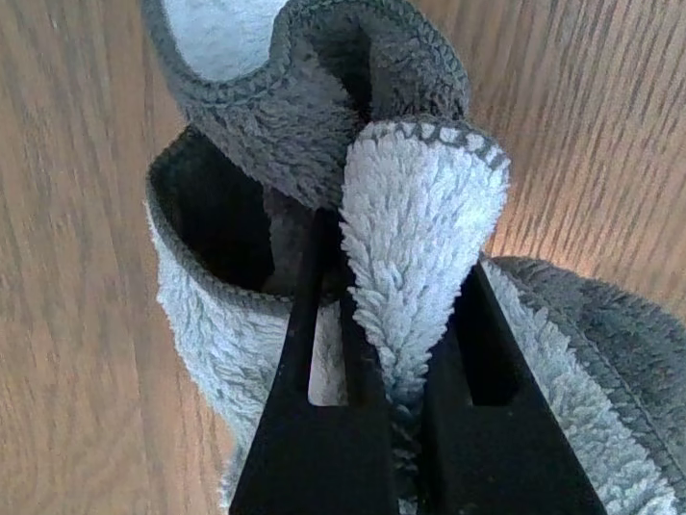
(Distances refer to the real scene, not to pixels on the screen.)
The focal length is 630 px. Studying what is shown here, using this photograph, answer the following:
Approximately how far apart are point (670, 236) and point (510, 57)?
0.267 ft

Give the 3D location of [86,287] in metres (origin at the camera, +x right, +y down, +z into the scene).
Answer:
(-0.098, 0.012, 0.237)

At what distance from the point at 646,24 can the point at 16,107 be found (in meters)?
0.190

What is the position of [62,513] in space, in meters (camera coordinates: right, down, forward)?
(-0.147, 0.133, 0.324)

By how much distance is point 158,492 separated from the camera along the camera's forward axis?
30.8cm

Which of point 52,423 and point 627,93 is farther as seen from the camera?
point 52,423

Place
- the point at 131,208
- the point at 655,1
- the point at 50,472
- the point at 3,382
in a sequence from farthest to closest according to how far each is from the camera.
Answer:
the point at 50,472 → the point at 3,382 → the point at 131,208 → the point at 655,1

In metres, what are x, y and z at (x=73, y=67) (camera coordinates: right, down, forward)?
(-0.083, -0.058, 0.189)

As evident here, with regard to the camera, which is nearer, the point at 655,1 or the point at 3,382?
the point at 655,1

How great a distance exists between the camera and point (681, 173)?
7.62 inches

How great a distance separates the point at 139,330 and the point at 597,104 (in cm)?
18.4

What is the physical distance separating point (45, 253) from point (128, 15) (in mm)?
98

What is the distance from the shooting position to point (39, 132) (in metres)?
0.202

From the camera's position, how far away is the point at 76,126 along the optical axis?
0.656 feet

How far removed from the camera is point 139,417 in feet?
0.909

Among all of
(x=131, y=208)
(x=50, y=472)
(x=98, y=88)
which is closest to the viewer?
(x=98, y=88)

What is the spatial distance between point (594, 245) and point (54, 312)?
0.202 metres

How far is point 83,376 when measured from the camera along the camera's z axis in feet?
0.869

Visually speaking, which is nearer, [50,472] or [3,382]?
[3,382]

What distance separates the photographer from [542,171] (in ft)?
0.655

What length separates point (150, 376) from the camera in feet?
0.861

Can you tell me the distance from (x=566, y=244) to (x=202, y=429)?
17.3 cm

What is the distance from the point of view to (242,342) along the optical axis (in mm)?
129
